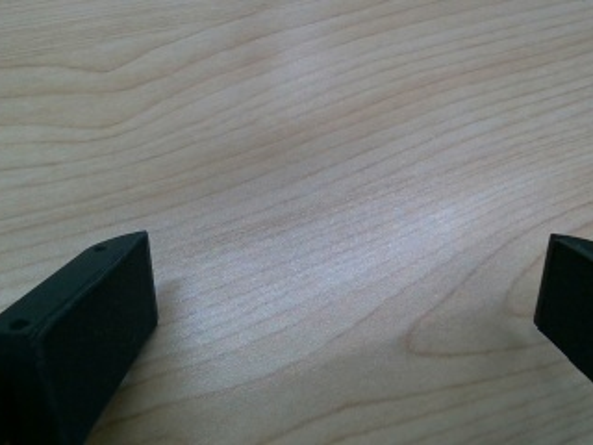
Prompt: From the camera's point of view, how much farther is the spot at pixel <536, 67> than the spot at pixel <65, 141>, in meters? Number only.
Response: 0.021

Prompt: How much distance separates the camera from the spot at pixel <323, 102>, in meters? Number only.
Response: 0.132

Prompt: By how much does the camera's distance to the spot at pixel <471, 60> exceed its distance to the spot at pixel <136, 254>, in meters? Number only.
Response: 0.065

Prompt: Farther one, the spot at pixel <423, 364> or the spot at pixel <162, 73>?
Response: spot at pixel <162, 73>

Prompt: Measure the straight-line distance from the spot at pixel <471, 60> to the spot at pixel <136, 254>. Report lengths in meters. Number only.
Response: 0.132

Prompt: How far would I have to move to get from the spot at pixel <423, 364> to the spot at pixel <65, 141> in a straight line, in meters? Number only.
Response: 0.119

